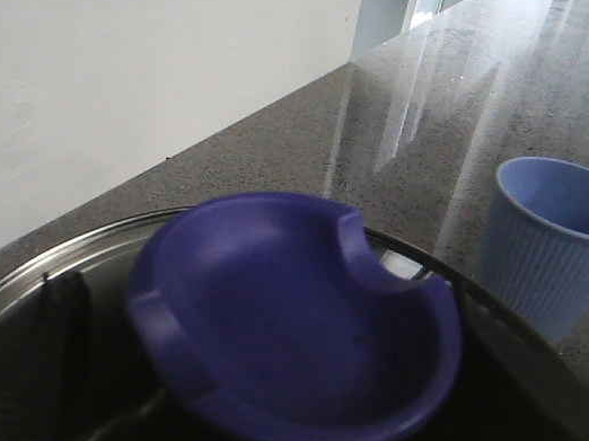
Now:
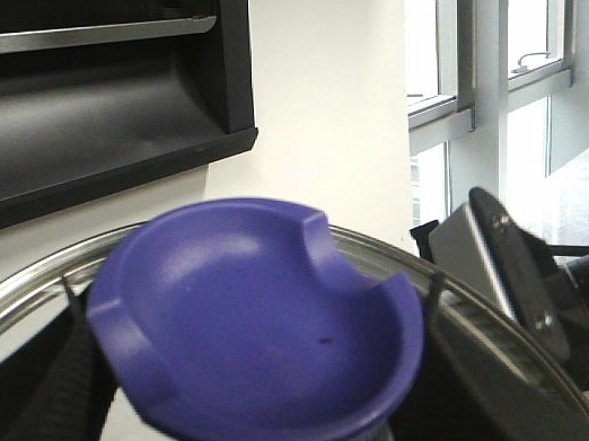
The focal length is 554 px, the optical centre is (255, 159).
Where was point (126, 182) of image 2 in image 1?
out of view
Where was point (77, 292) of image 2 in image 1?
on the gripper
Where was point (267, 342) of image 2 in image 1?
moved
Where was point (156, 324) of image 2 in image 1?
moved
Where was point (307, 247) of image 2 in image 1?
moved
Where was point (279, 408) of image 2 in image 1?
moved
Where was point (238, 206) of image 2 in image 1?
moved
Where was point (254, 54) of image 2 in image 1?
out of view
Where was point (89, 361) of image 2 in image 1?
on the gripper
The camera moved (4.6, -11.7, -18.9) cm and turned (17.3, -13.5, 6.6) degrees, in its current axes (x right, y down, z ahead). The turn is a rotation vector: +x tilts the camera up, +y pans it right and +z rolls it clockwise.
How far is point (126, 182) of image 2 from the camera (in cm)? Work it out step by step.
Match in image 1: out of view, so can't triangulate
Depth by eye: about 44.6 cm
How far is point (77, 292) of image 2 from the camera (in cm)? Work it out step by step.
Match in image 1: it moves with the camera, so can't triangulate
Depth by eye: about 10.0 cm
